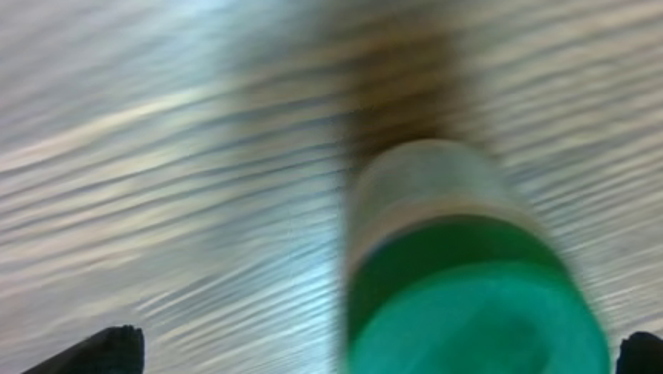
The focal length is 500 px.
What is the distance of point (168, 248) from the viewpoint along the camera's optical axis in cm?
20.2

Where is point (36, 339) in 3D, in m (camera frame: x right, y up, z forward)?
(-0.122, -0.063, 0.221)

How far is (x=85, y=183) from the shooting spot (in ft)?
0.628

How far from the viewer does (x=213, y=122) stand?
0.180 metres

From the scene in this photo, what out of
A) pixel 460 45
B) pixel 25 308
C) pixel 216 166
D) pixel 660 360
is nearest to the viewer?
pixel 660 360

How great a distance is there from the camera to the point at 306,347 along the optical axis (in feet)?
0.725

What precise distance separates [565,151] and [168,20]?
0.147m

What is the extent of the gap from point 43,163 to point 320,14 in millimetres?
113

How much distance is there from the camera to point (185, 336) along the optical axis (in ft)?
0.720

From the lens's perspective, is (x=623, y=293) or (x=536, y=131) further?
(x=623, y=293)

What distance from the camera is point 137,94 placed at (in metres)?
0.177

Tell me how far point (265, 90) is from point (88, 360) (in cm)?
11.0

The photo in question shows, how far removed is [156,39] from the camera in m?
0.169

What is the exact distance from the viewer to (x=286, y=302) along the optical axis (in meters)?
0.211

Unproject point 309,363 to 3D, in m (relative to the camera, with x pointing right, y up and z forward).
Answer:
(-0.009, -0.078, 0.225)

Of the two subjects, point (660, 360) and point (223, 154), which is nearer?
point (660, 360)

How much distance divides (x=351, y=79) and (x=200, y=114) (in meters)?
0.054
